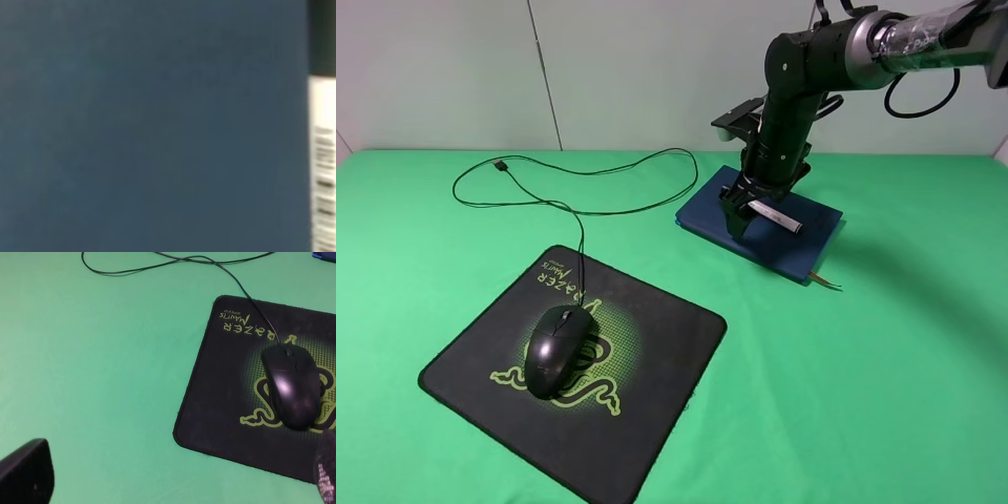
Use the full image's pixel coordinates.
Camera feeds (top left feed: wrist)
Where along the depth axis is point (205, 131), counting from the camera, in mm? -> roughly 135 mm
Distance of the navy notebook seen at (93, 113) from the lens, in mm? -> roughly 133 mm
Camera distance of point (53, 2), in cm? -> roughly 13 cm
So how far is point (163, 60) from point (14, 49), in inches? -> roughly 1 in
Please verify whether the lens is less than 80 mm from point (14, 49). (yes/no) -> no
